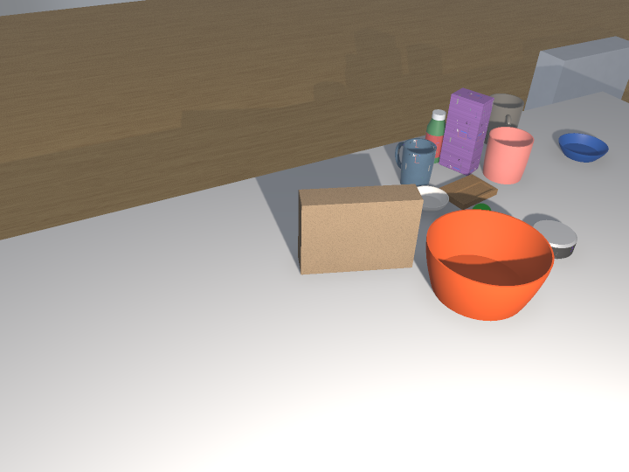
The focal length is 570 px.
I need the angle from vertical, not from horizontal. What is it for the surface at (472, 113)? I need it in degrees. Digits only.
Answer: 0
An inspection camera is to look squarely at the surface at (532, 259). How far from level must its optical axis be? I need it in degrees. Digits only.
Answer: 13
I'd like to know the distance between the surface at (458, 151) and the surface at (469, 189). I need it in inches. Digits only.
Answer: 4.0
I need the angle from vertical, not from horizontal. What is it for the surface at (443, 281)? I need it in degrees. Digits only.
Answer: 11
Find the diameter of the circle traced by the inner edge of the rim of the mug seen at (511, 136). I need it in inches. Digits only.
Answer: 3.6
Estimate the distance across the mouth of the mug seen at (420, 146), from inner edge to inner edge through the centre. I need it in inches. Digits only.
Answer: 2.5
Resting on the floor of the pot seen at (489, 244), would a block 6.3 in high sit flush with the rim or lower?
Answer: no
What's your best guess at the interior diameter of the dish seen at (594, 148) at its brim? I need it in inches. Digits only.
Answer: 4.4
